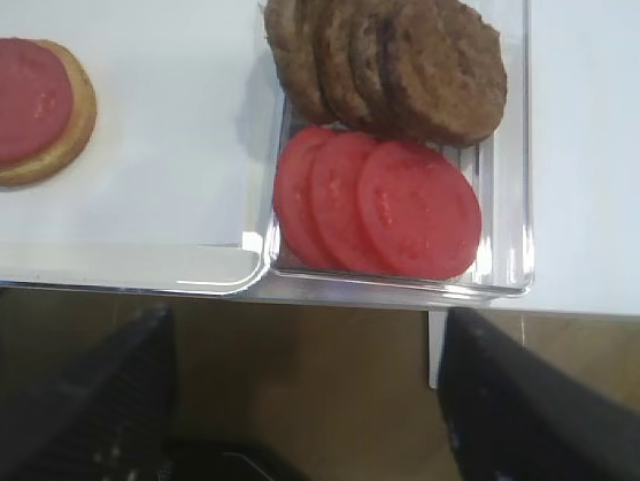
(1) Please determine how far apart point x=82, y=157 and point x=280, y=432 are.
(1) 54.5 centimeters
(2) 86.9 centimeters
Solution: (2)
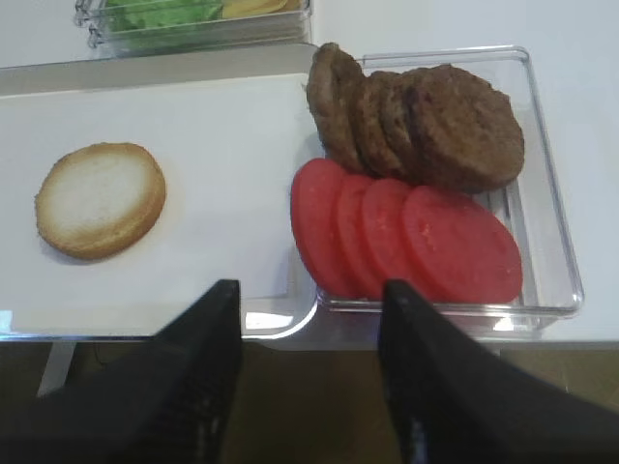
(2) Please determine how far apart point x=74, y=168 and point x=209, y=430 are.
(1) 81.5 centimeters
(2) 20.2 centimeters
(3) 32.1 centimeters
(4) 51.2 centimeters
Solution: (3)
